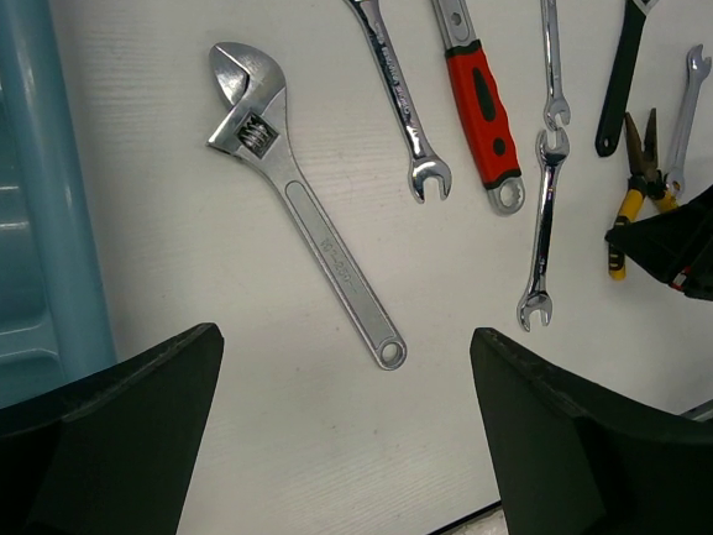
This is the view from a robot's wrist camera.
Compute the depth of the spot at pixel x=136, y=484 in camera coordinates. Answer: Roughly 3.8 inches.
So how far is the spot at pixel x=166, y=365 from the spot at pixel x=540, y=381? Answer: That's roughly 3.2 inches.
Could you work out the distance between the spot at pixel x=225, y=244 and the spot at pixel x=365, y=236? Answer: My estimate is 3.8 inches.
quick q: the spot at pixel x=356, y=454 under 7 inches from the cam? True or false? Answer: false
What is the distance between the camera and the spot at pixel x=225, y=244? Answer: It's 12.0 inches away.
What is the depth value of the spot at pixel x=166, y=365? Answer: Around 4.3 inches.
